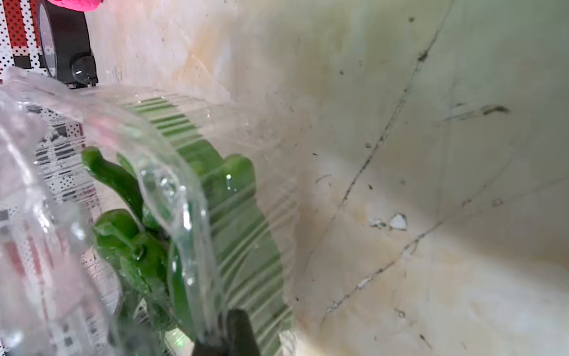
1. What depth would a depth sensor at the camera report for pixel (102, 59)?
34 cm
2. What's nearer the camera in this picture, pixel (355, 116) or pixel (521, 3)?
Pixel (521, 3)
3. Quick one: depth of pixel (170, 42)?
23 cm
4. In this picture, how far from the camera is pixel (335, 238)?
16 cm
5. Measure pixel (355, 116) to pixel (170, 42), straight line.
16 cm
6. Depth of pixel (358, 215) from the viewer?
15 cm
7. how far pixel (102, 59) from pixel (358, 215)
34 cm
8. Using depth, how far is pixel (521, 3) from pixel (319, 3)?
7 cm
